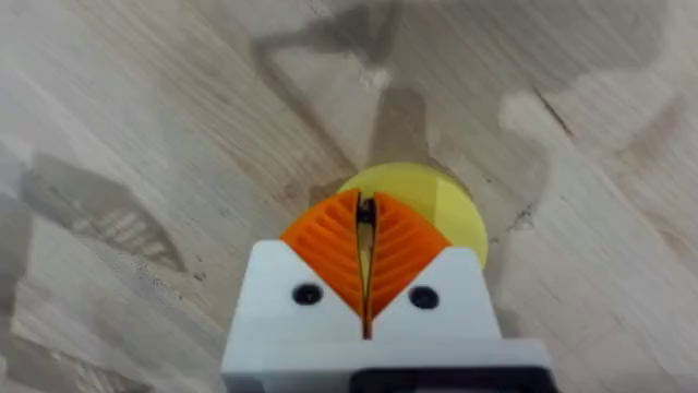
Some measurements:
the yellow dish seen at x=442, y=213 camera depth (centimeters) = 21.2
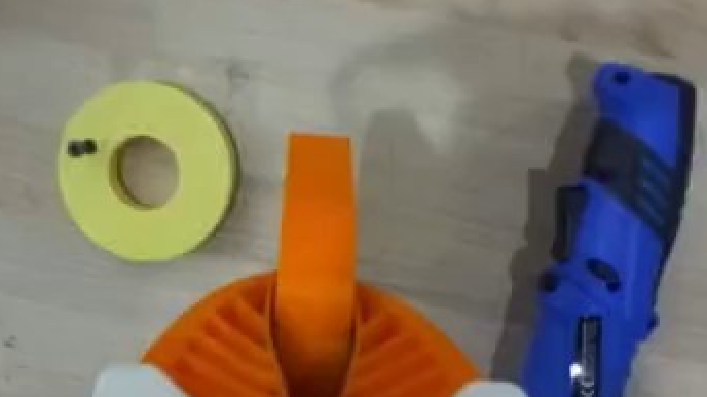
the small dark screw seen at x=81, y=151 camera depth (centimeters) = 36.0
